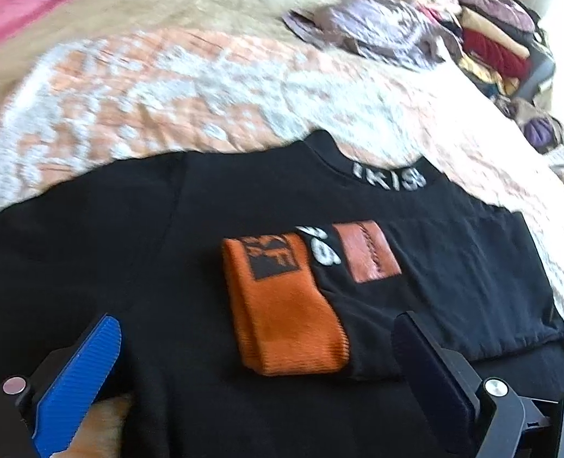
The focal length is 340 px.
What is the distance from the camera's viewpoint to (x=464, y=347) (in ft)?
0.667

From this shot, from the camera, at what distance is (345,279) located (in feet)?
0.709

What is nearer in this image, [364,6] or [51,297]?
[51,297]

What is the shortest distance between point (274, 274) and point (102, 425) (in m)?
0.127

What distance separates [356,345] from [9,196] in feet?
0.834

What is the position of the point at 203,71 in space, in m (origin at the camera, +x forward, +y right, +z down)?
(0.381, -0.096, -0.199)

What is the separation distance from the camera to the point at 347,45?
615 millimetres

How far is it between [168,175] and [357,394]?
184mm

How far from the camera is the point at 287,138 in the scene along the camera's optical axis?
32.6 centimetres

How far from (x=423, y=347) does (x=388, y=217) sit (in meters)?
0.190

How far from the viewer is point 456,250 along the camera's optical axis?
0.878ft

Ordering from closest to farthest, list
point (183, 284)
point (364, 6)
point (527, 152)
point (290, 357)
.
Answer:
point (290, 357) → point (183, 284) → point (527, 152) → point (364, 6)

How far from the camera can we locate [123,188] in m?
0.200

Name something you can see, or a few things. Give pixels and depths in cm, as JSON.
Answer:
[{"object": "orange cuff", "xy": [287, 330], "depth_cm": 17.2}]

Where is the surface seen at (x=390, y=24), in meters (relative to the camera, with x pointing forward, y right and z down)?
(0.682, 0.276, -0.496)

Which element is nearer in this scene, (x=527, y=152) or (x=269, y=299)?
(x=269, y=299)

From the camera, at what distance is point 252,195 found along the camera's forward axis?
234 mm

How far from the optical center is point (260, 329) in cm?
17.3
